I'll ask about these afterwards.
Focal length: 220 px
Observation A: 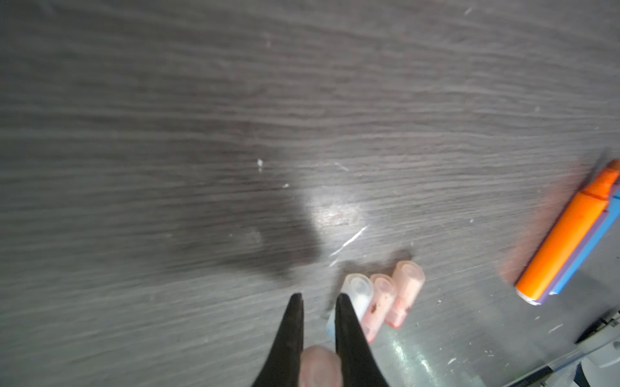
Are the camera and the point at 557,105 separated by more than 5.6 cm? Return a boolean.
True

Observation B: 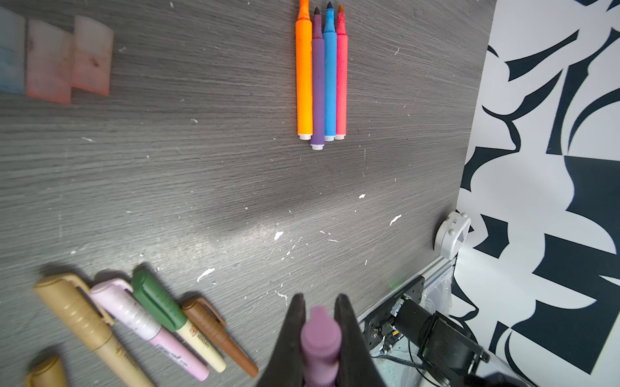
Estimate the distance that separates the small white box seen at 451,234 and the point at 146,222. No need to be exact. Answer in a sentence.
Going straight from the small white box seen at 451,234 to the point at 146,222 covers 53 cm.

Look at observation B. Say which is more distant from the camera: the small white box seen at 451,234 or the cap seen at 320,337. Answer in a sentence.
Out of the small white box seen at 451,234 and the cap seen at 320,337, the one further from the camera is the small white box.

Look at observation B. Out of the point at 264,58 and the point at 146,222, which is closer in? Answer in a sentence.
Comparing the point at 264,58 with the point at 146,222, the nearer to the camera is the point at 146,222.

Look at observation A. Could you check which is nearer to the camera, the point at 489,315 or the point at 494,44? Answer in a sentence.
Weighing the point at 489,315 against the point at 494,44 for camera distance, the nearer is the point at 494,44.

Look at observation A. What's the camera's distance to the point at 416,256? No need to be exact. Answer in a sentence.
The camera is separated from the point at 416,256 by 13 cm.

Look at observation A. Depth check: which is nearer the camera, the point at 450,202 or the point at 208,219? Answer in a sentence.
Between the point at 450,202 and the point at 208,219, the one more in the foreground is the point at 208,219.

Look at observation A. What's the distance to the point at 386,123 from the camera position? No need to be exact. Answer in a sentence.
In camera coordinates, the point at 386,123 has a depth of 8 cm.

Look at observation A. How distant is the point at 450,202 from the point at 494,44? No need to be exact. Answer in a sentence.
The point at 494,44 and the point at 450,202 sit about 7 cm from each other.

